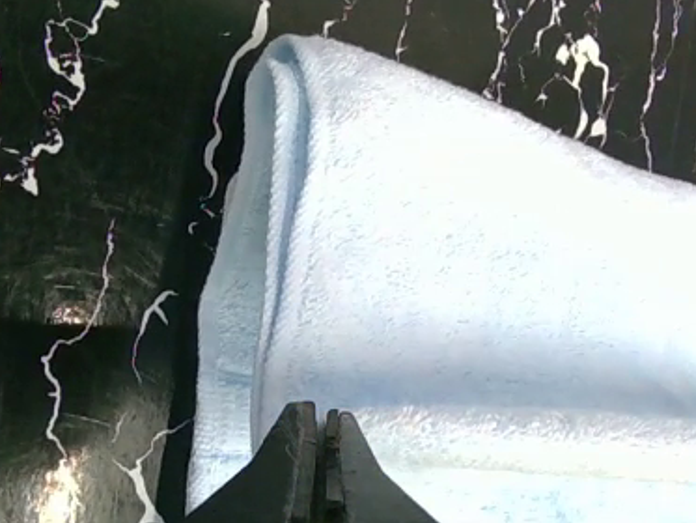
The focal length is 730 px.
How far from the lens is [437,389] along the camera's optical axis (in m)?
0.20

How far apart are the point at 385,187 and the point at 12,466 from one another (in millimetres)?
124

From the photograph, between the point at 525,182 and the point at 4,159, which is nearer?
the point at 4,159

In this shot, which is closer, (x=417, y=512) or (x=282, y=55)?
(x=417, y=512)

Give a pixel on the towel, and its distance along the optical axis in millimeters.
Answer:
[538, 296], 233 millimeters

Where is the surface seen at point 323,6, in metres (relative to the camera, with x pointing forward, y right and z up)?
(0.235, -0.008, 0.078)

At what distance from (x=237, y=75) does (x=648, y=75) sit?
189 mm

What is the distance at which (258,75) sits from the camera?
196mm

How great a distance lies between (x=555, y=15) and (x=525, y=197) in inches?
3.79

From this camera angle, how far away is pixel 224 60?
0.22 m

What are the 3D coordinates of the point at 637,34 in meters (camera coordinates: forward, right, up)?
(0.314, 0.120, 0.093)

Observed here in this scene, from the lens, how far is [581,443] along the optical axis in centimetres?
20.0

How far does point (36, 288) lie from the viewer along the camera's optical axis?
19.0cm

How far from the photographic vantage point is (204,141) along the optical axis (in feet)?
0.70

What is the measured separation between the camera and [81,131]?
196 mm

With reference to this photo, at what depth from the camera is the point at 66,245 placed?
19.4 centimetres

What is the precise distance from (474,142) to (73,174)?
11.3 centimetres

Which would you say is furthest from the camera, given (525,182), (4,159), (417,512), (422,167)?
(525,182)
